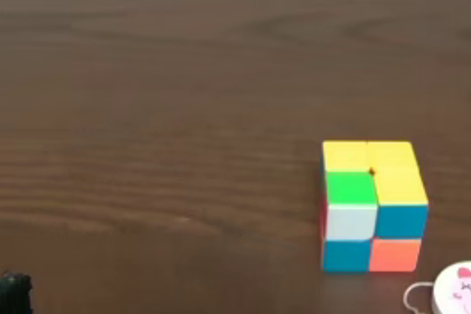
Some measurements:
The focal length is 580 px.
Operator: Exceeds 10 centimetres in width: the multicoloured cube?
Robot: no
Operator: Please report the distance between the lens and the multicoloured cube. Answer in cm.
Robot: 27.9 centimetres
